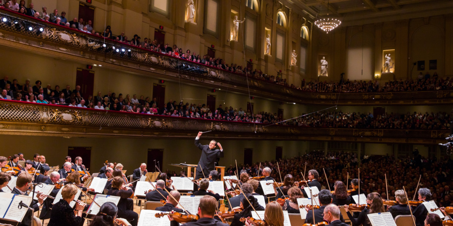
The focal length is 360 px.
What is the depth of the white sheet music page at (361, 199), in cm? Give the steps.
Endpoints: (352, 198), (366, 198)
Physical span ≈ 30.1 cm
Apparent span = 366 − 352 = 14 px
Depth = focal length × physical span ÷ apparent span = 360 × 30.1 ÷ 14 = 774.0 cm
